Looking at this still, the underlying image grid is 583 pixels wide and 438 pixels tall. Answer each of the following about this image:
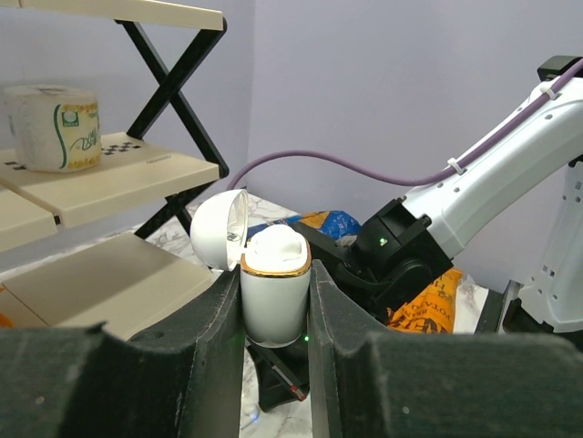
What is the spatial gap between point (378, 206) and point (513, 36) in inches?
16.73

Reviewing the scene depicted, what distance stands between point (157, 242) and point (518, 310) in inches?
26.09

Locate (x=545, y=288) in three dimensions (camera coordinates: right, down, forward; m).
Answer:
(0.295, 0.077, 0.415)

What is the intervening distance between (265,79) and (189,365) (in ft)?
3.212

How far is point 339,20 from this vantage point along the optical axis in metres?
0.785

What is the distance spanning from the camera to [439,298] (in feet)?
2.027

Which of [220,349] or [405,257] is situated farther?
[405,257]

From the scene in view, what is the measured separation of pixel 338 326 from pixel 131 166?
0.506 m

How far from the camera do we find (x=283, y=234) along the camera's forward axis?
112mm

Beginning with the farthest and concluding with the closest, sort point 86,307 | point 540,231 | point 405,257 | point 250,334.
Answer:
point 540,231
point 86,307
point 405,257
point 250,334

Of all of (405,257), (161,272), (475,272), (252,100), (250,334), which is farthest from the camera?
(252,100)

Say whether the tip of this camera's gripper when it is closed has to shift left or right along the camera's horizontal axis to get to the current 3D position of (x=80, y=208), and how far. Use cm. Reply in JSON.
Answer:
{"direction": "left", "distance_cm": 22.2}

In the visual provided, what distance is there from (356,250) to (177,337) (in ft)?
0.985

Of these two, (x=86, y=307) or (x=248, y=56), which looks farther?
(x=248, y=56)

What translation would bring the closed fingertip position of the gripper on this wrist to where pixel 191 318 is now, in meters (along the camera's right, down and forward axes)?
(-0.018, 0.004, -0.064)

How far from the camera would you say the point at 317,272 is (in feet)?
0.412

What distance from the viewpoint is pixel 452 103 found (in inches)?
27.96

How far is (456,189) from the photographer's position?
0.313m

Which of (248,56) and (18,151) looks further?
(248,56)

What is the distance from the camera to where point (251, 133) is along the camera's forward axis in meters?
1.034

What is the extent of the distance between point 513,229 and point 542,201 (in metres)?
0.077

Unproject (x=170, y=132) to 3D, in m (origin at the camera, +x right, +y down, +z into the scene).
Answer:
(-0.288, -0.211, 0.830)

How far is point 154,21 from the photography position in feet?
1.227

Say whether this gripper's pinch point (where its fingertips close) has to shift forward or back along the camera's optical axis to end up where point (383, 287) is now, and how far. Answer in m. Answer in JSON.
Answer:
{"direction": "forward", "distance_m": 0.167}

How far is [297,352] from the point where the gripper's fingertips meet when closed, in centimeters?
25.3

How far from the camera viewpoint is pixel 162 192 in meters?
0.462

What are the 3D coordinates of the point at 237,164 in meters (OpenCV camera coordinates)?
(-0.166, -0.171, 1.045)
